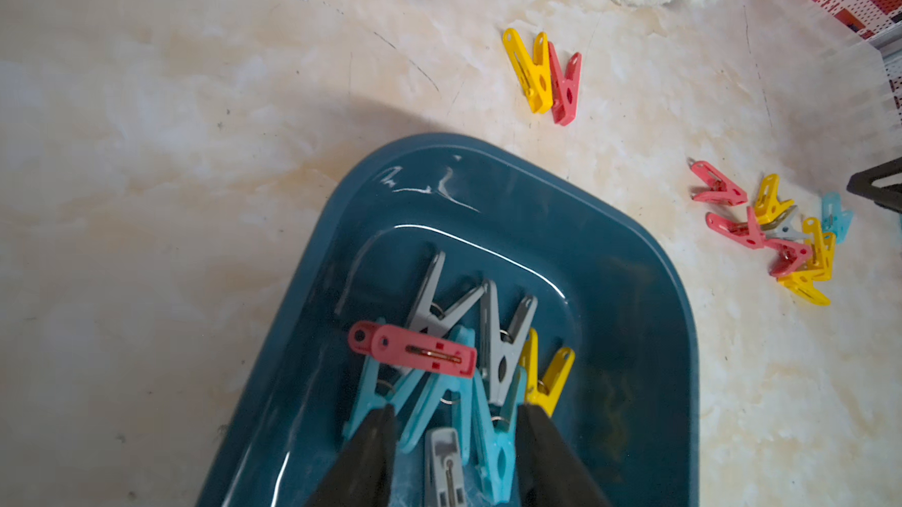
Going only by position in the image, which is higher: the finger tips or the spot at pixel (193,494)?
In the image, the finger tips appear higher than the spot at pixel (193,494).
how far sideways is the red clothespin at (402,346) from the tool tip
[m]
0.02 m left to line up with the red clothespin at (402,346).
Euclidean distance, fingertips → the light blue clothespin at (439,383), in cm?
About 6 cm.
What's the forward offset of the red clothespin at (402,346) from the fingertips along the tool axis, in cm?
Roughly 3 cm ahead of the tips.
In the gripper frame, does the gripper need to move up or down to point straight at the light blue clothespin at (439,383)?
In the tool frame, the vertical direction toward the light blue clothespin at (439,383) is down.
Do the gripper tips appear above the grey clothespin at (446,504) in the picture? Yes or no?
Yes.
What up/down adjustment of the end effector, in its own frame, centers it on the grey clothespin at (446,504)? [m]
The TCP, moving up or down in the gripper frame to center on the grey clothespin at (446,504), needs to go 0.07 m down.
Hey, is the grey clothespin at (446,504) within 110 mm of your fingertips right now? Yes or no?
Yes.
